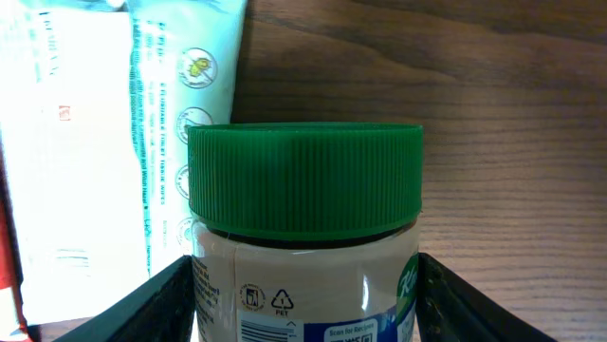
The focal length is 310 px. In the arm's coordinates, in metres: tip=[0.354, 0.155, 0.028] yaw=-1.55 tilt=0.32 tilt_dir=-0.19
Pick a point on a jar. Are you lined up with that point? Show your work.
Jar: pixel (306, 188)
Going straight down, the gripper lands at: (300, 282)
Gap right in the image ≈ 0.000 m
Gap up in the image ≈ 0.034 m
Image right, in the arm's axes = (cos(yaw), sin(yaw)) = (cos(-1.55), sin(-1.55)) = (0.021, -1.000)
Image up, in the arm's axes = (-sin(yaw), cos(yaw)) = (1.000, 0.021)
Move = gap right × image right + gap up × image up = 0.000 × (0.021, -1.000) + 0.034 × (1.000, 0.021) = (0.034, 0.001) m
Target = tip + move = (0.354, 0.155) + (0.034, 0.001) = (0.388, 0.156) m
Distance to move = √(0.034² + 0.001²) = 0.034 m
Lined up (within 0.02 m)? 0.034 ≥ 0.02, so no
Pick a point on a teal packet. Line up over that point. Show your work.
Teal packet: pixel (186, 29)
Going straight down, the gripper lands at: (300, 282)
Gap right in the image ≈ -0.035 m
Gap up in the image ≈ 0.078 m
Image right, in the arm's axes = (cos(yaw), sin(yaw)) = (cos(-1.55), sin(-1.55)) = (0.021, -1.000)
Image up, in the arm's axes = (-sin(yaw), cos(yaw)) = (1.000, 0.021)
Move = gap right × image right + gap up × image up = -0.035 × (0.021, -1.000) + 0.078 × (1.000, 0.021) = (0.077, 0.037) m
Target = tip + move = (0.354, 0.155) + (0.077, 0.037) = (0.431, 0.192) m
Distance to move = √(0.077² + 0.037²) = 0.085 m
Lined up before moving (within 0.02 m)? 0.085 ≥ 0.02, so no
